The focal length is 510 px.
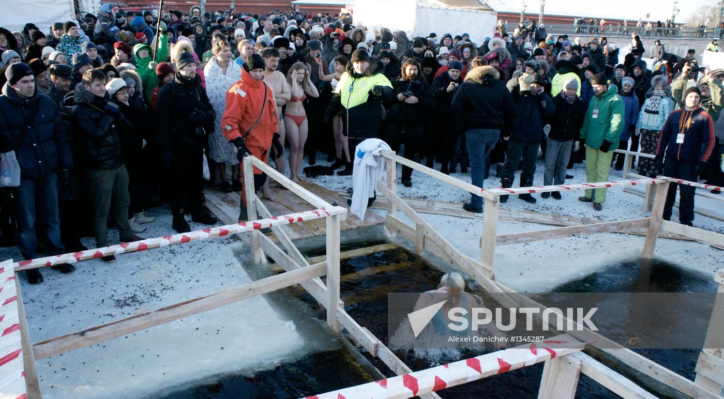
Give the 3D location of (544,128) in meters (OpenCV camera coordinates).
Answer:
(2.77, -1.07, 7.71)

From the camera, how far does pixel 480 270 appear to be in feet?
15.8

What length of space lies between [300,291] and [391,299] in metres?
0.90

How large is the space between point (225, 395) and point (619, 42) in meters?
35.1

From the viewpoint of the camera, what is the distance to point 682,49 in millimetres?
31188

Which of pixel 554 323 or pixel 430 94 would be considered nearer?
pixel 554 323

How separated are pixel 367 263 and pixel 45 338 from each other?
3080 mm

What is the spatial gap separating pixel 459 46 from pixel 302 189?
7.68 m

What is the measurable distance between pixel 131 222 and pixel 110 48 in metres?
5.95

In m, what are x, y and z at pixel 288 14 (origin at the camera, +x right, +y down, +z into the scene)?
(-3.18, -8.03, 22.12)

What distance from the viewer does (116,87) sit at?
5.29m

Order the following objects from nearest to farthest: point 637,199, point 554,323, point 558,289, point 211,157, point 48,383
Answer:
point 48,383
point 554,323
point 558,289
point 211,157
point 637,199

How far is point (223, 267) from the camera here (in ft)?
17.3

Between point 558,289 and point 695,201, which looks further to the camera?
point 695,201

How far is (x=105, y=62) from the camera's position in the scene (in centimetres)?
837

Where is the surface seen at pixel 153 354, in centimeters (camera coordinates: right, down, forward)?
(-158, 118, 387)

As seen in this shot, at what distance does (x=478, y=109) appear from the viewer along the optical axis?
21.9 feet

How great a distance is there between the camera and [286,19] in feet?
63.9

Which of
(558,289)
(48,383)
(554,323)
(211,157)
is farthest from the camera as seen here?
(211,157)

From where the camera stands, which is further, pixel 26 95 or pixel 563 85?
pixel 563 85

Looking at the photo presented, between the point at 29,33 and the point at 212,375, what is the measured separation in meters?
9.63

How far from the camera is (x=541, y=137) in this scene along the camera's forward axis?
7480 millimetres

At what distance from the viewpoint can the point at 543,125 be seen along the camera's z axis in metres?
7.44
